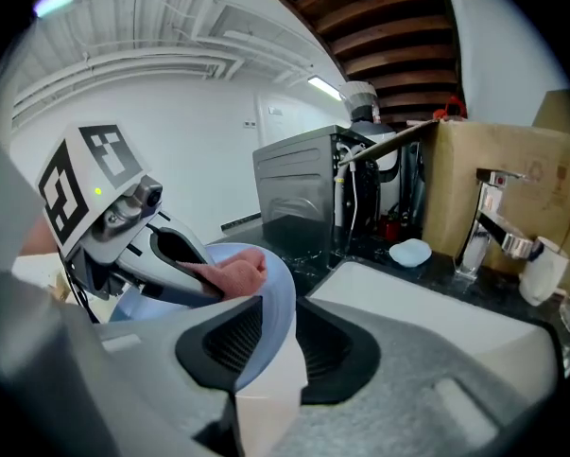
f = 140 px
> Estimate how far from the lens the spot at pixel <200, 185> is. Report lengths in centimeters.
Around 165.8 cm.
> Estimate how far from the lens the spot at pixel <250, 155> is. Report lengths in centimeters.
Around 204.8 cm.
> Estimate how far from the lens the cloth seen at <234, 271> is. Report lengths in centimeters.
Around 13.8 cm.
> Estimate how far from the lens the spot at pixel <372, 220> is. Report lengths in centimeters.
Around 79.6 cm.
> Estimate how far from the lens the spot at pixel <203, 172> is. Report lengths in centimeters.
Around 164.4 cm.
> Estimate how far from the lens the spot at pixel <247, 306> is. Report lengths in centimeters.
Around 8.8 cm.
